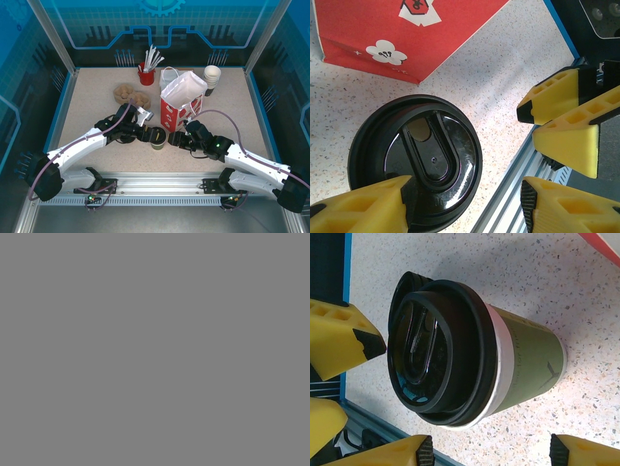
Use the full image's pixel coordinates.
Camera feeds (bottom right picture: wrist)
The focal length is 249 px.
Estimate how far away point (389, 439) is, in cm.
43.4
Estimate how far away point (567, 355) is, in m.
0.218
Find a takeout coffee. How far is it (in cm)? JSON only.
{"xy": [474, 355], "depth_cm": 12.8}
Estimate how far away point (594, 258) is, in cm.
20.3
